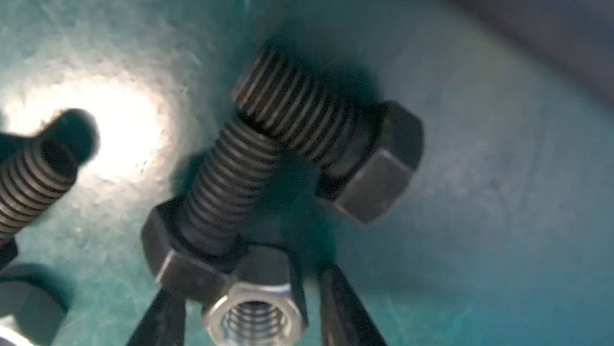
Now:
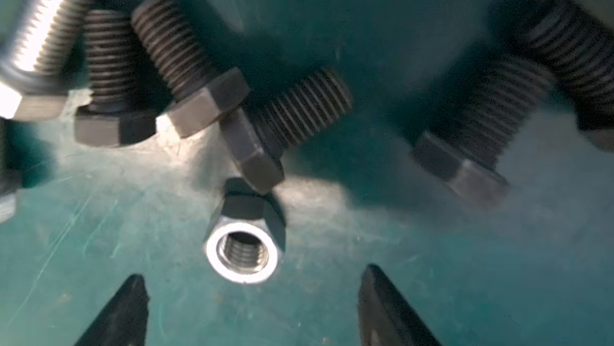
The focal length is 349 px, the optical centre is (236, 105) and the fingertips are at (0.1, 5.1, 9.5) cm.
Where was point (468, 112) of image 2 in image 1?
[194, 188]
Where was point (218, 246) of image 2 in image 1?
out of view
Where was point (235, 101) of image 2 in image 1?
out of view
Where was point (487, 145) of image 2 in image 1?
[209, 226]
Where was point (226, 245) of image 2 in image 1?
out of view
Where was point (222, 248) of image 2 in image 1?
out of view
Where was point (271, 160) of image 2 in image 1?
out of view
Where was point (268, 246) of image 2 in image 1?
out of view
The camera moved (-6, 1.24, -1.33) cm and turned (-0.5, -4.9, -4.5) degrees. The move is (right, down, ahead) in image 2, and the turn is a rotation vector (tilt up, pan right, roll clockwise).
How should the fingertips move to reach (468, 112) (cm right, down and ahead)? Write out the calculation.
In image 1: (194, 188)
Lens distortion: small
Without the rotation = (194, 188) rotated by (0.5, 4.9, 4.5) degrees = (218, 182)
Shift in x = 218 - 468 = -250 px
Pixels from centre = 218 - 236 = -18 px
Depth = (focal length × move right - pixels from centre × move ahead) / shift = (349 × (-6) - (-18) × (-1.33)) / (-250) = (-2094 - 23.94) / (-250) = -2117.94 / (-250) = 8.5 cm
Right of the camera = (x - centre x) × depth / focal length = (468 - 236) × 8.5 / 349 = 5.7 cm
Down from the camera = (y - centre y) × depth / focal length = (112 - 105) × 8.5 / 349 = 0.2 cm
From the fingertips = (right, down, depth) - fingertips = (5.7, 0.2, 8.5) - (0.1, 5.1, 9.5) = (5.6, -4.9, -1.0) cm
If I closed now, would that point be between the fingertips? no
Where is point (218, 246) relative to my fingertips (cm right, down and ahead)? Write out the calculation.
In image 1: out of view, so can't triangulate
Estimated depth ≈ 11.0 cm
Right of the camera ≈ -0.6 cm
Down from the camera ≈ 4.1 cm
From the fingertips = (right, down, depth) - fingertips = (-0.6, 4.1, 11.0) - (0.1, 5.1, 9.5) = (-0.7, -1.0, 1.5) cm
If I closed now, would that point be between the fingertips? no
